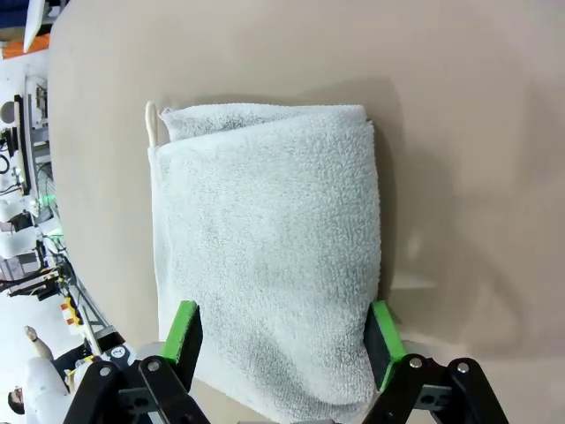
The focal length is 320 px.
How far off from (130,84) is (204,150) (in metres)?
0.163

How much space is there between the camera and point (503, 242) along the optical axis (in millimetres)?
100

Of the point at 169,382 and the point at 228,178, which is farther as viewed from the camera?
the point at 228,178

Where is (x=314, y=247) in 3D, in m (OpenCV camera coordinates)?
(0.012, 0.011, 0.127)

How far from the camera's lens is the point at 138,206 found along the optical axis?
292mm

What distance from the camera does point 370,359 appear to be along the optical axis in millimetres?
123

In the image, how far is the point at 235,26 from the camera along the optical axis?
0.156 metres

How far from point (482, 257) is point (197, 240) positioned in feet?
0.479

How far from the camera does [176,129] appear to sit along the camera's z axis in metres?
0.191

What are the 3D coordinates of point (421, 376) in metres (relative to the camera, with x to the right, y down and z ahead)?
(0.043, 0.049, 0.085)

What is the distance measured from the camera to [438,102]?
0.104 meters

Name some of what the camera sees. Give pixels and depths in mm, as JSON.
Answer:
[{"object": "towel", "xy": [269, 266], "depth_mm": 146}]

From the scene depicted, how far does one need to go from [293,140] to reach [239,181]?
37mm

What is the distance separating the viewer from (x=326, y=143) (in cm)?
11.2

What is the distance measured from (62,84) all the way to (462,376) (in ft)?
2.089

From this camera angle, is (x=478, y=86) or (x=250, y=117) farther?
(x=250, y=117)

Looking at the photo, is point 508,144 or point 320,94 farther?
point 320,94

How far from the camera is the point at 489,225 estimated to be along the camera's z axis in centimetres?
10.2
